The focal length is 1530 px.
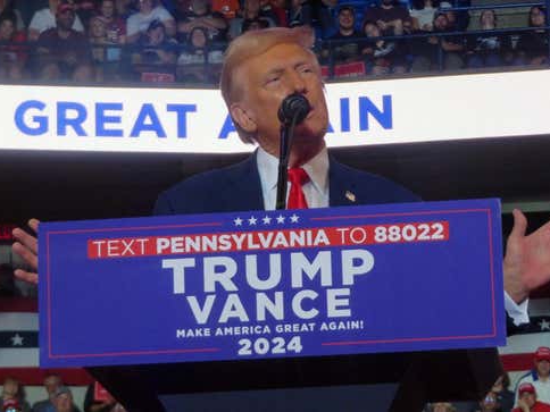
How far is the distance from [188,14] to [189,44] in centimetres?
101

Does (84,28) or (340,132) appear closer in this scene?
(340,132)

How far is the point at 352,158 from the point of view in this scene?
559 inches

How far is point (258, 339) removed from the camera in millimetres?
3197

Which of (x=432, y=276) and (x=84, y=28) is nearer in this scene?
(x=432, y=276)

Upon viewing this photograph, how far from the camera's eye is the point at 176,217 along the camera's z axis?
323 cm

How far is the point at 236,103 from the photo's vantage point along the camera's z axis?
3.76 meters

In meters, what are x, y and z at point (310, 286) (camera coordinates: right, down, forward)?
(0.07, 0.17, 3.21)

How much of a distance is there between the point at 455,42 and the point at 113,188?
3911mm

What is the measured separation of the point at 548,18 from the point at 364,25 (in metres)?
1.75

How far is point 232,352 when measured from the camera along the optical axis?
3.20 metres

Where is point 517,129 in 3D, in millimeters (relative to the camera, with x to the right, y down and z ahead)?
(2088, -655, 13195)

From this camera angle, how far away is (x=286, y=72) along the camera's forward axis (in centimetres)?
367

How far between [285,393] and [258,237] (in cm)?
37

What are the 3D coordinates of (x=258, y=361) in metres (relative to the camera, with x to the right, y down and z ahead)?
(-0.04, 0.34, 3.31)

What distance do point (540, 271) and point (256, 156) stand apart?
841 mm

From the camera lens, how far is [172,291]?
322cm

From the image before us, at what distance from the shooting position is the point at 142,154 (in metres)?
13.8

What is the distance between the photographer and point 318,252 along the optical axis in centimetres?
321

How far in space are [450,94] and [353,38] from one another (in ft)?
4.47

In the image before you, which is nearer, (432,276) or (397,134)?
(432,276)

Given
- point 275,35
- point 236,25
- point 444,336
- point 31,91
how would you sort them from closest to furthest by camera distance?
point 444,336, point 275,35, point 31,91, point 236,25

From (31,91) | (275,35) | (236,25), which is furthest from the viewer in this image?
(236,25)
